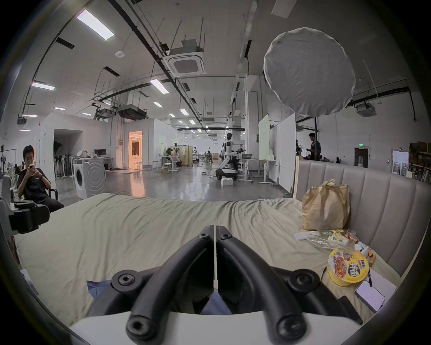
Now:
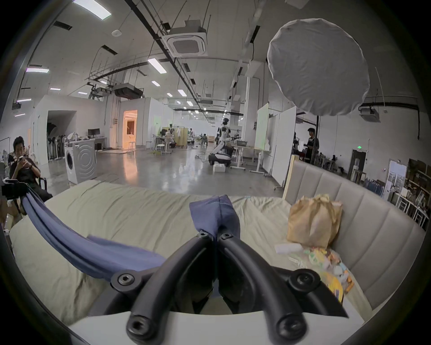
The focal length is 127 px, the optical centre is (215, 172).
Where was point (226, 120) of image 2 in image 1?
[230, 134]
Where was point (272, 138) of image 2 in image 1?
[275, 147]
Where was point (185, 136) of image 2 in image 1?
[190, 154]
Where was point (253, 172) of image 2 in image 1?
[260, 183]
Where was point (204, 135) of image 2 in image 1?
[208, 152]
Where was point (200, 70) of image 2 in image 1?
[199, 89]
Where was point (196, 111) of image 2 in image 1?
[199, 129]
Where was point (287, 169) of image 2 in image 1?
[293, 175]
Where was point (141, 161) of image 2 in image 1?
[148, 180]
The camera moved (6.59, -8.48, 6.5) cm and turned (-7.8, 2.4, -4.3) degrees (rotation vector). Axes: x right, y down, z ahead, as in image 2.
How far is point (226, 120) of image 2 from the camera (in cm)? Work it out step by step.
In image 1: (230, 134)
Lens distortion: small
Without the rotation = (230, 134) rotated by (7.8, -2.4, 4.3) degrees = (229, 116)
Shift in y = 116 − 120 = -4 px, too small to triangulate
Depth by eye ≈ 379.1 cm
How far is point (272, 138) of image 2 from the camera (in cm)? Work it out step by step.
In image 1: (275, 147)
Lens distortion: too large to triangulate
Depth by eye ≈ 339.3 cm
